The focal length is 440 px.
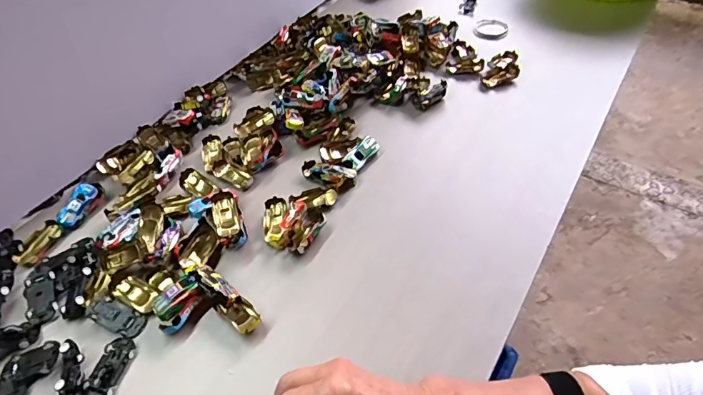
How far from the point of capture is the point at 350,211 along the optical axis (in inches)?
22.41

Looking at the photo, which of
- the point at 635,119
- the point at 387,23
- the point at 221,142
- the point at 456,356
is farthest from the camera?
the point at 635,119

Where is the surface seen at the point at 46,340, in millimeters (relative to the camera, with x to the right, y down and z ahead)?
(-329, 154, 469)

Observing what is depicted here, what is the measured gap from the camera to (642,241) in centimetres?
138.5

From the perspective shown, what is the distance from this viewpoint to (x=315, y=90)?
27.39 inches

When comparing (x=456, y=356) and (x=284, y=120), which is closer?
(x=456, y=356)

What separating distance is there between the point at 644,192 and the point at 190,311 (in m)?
1.562

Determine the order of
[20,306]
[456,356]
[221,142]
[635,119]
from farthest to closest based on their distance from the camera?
[635,119], [221,142], [20,306], [456,356]

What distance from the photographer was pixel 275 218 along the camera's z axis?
56.3 cm

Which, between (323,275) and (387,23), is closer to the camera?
(323,275)

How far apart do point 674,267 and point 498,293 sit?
115.9 centimetres

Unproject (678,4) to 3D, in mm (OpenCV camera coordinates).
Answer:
(1491, -882, 2052)

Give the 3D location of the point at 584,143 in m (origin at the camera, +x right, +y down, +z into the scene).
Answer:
(0.323, -0.075, 0.622)

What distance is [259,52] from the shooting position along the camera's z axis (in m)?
0.820

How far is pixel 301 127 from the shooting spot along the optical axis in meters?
0.653

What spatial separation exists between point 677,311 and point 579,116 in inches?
37.01

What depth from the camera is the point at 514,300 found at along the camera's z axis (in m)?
0.480

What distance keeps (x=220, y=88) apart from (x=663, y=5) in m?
2.254

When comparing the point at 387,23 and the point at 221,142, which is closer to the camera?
the point at 221,142

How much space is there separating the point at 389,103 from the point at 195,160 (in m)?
0.312

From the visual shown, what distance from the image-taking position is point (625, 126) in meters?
1.707

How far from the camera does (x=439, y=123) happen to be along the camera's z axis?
687mm

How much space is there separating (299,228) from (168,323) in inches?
7.00
